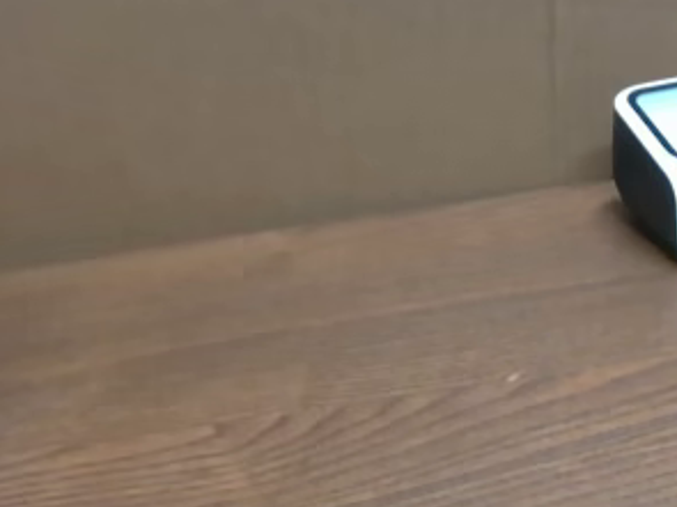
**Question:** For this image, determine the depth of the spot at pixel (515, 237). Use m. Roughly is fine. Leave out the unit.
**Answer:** 0.55

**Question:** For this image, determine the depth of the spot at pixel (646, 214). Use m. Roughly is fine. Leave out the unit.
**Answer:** 0.51

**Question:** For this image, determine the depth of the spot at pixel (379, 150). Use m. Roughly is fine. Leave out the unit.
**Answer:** 0.63

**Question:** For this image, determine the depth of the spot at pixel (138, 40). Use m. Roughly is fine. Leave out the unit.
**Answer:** 0.60

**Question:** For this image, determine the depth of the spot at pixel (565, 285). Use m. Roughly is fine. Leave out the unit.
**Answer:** 0.48

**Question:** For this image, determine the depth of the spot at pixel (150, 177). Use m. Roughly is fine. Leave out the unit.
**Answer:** 0.65

